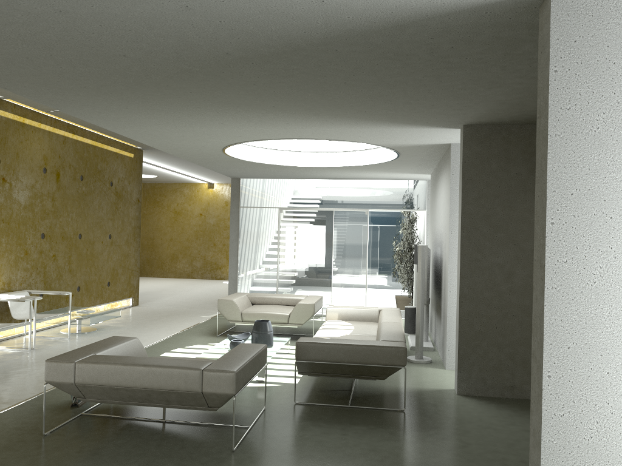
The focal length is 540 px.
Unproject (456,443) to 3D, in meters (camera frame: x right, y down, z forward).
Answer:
(1.10, 1.60, 4.07)

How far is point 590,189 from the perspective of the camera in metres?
2.45

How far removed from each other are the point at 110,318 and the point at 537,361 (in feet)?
23.7

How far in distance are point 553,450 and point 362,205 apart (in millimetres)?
8231

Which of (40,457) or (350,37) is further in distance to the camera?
(40,457)

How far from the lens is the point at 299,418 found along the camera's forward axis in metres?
4.54

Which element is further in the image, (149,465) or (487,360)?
(487,360)

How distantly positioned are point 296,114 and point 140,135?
2266 mm

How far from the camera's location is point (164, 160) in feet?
42.6

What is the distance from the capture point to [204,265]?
18407 millimetres

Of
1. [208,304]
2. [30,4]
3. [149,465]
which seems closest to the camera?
[30,4]

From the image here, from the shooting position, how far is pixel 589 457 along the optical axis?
2.43 m

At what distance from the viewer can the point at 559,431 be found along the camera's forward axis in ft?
8.04

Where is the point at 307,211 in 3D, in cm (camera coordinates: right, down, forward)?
(-7, -43, 1066)

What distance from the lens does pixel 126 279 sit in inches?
427

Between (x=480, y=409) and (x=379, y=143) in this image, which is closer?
(x=480, y=409)

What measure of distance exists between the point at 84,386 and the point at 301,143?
5.20m

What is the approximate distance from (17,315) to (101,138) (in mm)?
3805

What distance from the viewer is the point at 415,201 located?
10398 mm

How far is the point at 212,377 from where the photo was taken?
3.83 m

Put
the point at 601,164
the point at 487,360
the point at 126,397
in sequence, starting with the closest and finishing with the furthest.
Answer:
1. the point at 601,164
2. the point at 126,397
3. the point at 487,360

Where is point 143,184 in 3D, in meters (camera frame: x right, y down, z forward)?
(-5.83, -1.68, 18.76)

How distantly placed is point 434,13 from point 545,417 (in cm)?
204
